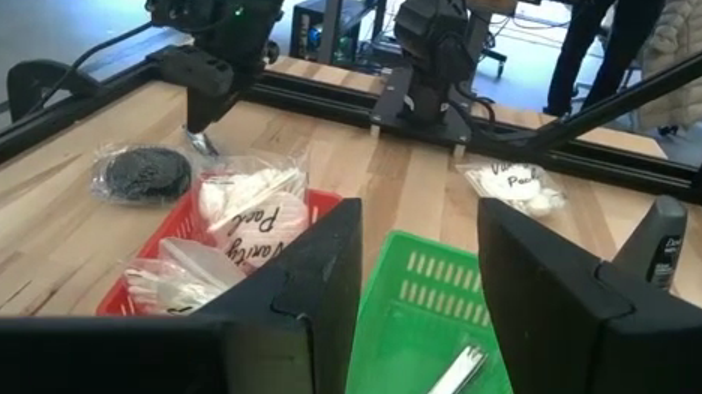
The move that takes the tool tip to the red basket at (177, 226), in its own frame, is 15 centimeters to the left, 11 centimeters down and 19 centimeters forward.
The gripper's remaining advance to be level with the green basket at (425, 316) is 20 centimeters.
